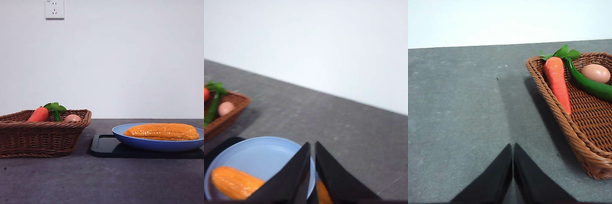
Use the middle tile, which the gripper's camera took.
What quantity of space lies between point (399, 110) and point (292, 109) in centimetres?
39.1

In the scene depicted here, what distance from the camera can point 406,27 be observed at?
577mm

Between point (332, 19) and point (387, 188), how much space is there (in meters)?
0.534

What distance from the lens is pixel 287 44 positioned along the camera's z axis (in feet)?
2.499

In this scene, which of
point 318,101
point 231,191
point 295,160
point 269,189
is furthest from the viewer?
point 318,101

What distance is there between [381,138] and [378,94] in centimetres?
20.8

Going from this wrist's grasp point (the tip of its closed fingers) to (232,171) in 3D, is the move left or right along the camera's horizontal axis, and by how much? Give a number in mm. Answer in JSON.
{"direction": "left", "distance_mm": 133}

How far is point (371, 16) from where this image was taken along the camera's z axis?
603 millimetres

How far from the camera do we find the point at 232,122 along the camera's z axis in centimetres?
52.8

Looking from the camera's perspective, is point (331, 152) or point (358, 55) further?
point (358, 55)

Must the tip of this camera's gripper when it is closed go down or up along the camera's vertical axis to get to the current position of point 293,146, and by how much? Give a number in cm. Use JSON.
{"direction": "down", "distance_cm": 7.4}

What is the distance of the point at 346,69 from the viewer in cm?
71.0

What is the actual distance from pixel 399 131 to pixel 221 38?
821 mm

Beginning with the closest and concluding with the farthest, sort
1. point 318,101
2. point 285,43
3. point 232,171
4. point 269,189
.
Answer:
1. point 269,189
2. point 232,171
3. point 318,101
4. point 285,43

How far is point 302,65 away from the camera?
0.774 meters

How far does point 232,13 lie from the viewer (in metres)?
0.797

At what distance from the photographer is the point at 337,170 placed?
0.083 metres

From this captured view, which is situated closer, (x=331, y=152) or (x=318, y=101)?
(x=331, y=152)

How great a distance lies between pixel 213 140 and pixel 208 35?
24.56 inches

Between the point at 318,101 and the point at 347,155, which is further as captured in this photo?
the point at 318,101

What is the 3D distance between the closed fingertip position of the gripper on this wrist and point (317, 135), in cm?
41.6

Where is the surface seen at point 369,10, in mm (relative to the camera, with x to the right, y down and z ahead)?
(198, -287, 599)

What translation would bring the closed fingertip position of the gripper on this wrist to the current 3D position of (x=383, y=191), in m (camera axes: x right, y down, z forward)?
(0.154, 0.155, 0.268)

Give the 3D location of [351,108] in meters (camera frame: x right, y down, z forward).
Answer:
(0.167, 0.026, 0.694)

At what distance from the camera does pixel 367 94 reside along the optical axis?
0.719 metres

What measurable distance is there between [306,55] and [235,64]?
366 millimetres

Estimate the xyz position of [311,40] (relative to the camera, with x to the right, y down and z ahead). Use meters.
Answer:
(0.022, -0.231, 0.715)
